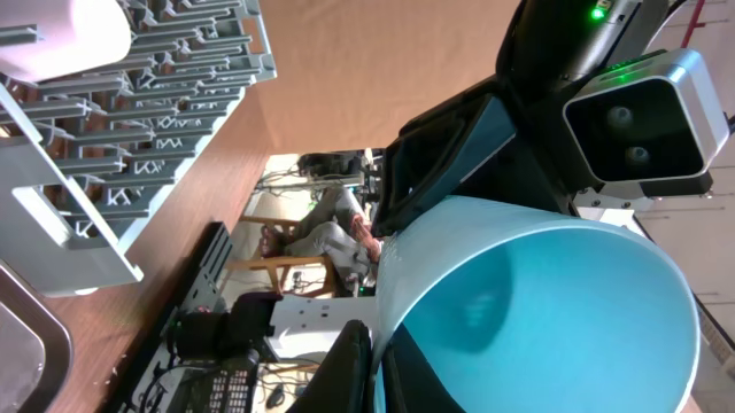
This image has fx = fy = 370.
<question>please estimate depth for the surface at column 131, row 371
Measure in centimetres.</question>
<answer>43.4</answer>
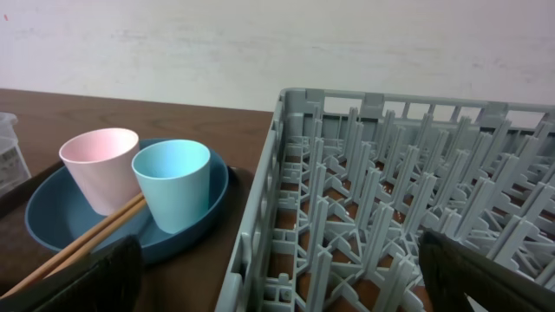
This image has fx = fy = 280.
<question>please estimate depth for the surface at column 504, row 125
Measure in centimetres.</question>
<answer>40.3</answer>
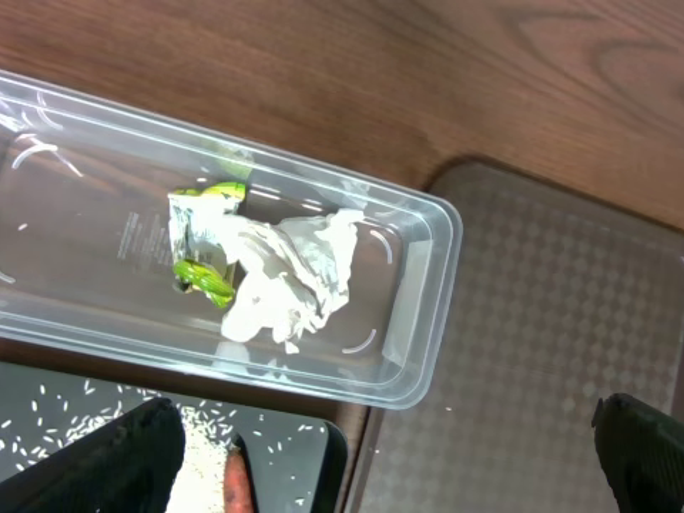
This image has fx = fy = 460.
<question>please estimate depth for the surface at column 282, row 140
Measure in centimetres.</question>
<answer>37.5</answer>
